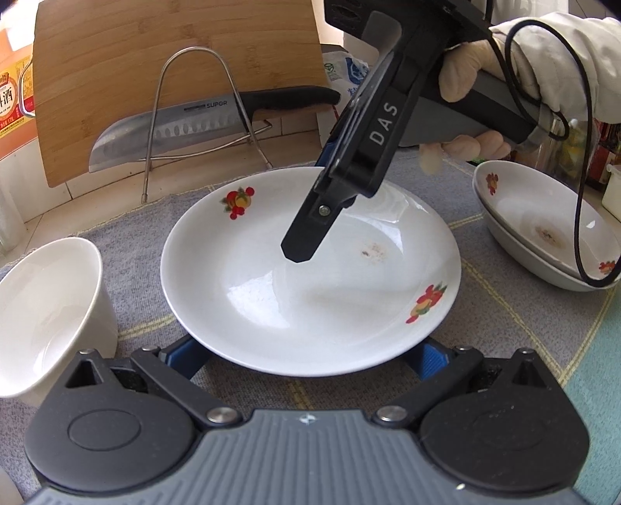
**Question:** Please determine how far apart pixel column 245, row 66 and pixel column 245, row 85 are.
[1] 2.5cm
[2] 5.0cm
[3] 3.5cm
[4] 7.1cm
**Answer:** 1

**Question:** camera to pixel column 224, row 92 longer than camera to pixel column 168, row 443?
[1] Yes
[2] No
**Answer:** 1

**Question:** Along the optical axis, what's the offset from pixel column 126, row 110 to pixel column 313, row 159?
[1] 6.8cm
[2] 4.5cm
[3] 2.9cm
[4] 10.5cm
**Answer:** 4

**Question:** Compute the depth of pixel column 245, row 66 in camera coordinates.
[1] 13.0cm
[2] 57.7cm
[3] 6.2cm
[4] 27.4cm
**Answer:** 4

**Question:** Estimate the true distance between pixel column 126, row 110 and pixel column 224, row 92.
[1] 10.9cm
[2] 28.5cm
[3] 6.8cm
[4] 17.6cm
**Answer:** 1

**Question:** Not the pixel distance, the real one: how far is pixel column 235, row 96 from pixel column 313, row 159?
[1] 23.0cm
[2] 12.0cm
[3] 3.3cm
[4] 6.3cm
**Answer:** 2

